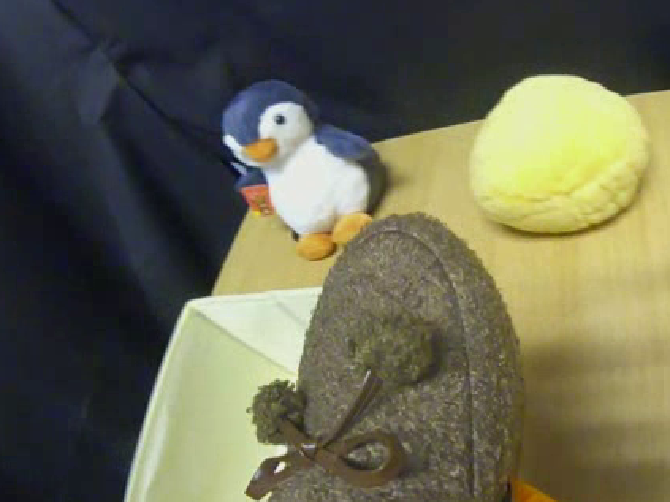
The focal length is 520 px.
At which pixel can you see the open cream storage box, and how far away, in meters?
[192,445], 0.392 meters

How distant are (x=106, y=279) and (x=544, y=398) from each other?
886 mm

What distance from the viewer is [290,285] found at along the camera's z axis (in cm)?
64.8

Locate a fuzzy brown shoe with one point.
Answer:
[407, 382]

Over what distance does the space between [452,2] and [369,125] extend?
12.64 inches

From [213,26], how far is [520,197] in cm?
67.2

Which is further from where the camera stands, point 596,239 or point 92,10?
point 92,10

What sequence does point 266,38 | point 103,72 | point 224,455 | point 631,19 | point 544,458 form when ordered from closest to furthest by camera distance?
point 544,458 → point 224,455 → point 631,19 → point 266,38 → point 103,72

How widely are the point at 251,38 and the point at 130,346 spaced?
68.9cm

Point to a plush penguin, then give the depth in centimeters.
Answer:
[298, 165], 57.9 centimeters

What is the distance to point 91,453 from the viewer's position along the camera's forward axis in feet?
2.758

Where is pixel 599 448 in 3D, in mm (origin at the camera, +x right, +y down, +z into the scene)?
(193, 176, 332)

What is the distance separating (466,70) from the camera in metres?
0.677

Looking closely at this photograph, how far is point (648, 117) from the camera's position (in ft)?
1.634

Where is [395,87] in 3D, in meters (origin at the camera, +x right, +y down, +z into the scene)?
(0.081, -0.290, 0.769)

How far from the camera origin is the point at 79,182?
37.76 inches

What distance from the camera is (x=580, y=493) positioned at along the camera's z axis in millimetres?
320

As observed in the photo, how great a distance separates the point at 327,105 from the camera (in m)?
0.875

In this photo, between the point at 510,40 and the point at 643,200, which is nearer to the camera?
the point at 643,200

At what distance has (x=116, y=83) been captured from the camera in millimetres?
929

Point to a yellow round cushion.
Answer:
(558, 154)
